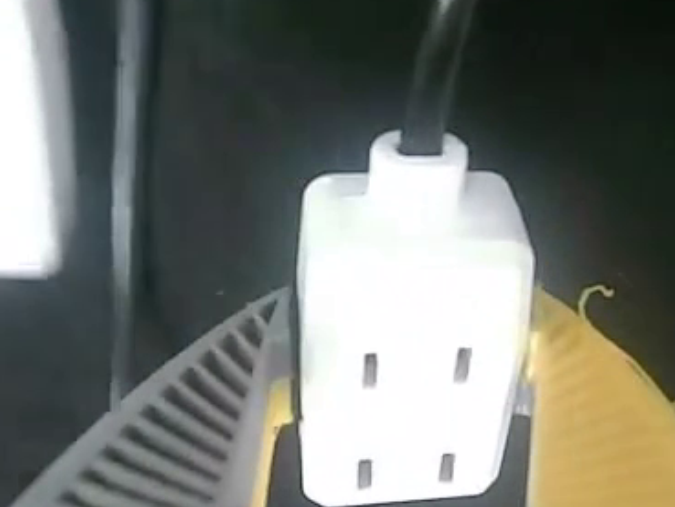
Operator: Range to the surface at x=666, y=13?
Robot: 4.8 in
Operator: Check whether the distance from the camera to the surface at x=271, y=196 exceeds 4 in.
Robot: Yes
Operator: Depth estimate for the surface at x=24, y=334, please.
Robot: 6.3 in
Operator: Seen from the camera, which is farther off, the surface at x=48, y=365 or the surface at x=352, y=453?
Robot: The surface at x=48, y=365
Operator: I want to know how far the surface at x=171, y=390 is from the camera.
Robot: 4.1 in
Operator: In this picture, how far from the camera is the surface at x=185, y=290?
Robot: 6.1 in
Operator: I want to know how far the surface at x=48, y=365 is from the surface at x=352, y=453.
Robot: 2.9 in
